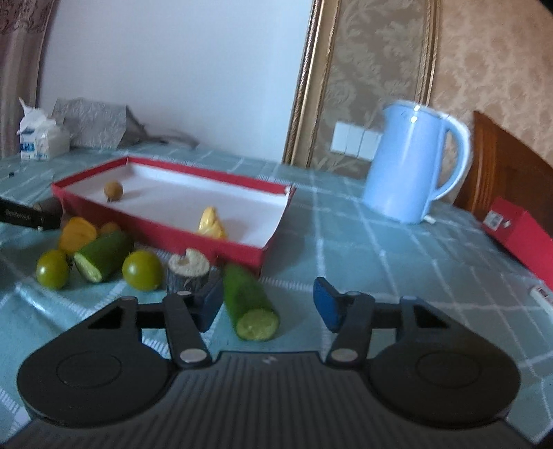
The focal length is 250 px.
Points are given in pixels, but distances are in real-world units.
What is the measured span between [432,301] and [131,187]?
0.461 meters

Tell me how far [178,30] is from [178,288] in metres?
0.918

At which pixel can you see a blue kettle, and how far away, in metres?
(411, 162), 0.436 metres

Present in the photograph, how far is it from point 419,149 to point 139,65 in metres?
0.947

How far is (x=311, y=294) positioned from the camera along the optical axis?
237mm

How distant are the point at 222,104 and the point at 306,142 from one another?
1.032ft

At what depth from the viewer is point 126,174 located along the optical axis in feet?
1.393

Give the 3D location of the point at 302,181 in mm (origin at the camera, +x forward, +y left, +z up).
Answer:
(574, -76, 85)

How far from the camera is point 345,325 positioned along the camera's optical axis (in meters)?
0.070

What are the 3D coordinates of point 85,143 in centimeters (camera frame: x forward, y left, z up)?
(54.4, 49.3, 20.2)

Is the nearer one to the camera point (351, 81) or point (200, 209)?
point (200, 209)

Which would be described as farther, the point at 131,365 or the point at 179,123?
the point at 179,123

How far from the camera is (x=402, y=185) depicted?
45.2cm

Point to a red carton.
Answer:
(522, 235)

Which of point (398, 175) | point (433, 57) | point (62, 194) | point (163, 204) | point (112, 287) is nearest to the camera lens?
point (112, 287)

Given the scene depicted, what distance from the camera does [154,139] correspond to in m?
0.715

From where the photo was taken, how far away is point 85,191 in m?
0.333

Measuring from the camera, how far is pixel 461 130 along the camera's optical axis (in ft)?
1.200

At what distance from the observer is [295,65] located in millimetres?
725
